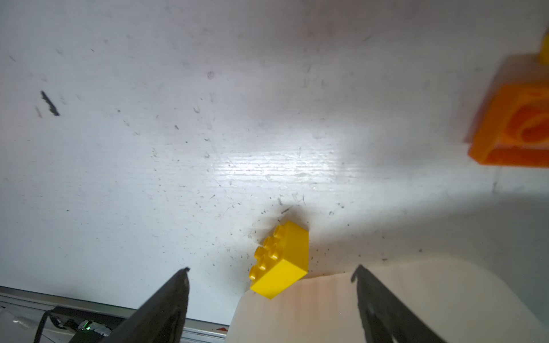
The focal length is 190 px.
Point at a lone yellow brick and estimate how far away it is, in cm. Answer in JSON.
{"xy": [280, 259], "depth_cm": 12.3}
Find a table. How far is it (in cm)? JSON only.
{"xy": [208, 133], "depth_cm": 12.2}
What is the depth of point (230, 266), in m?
0.193
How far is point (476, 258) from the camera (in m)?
0.134
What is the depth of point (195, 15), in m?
0.091
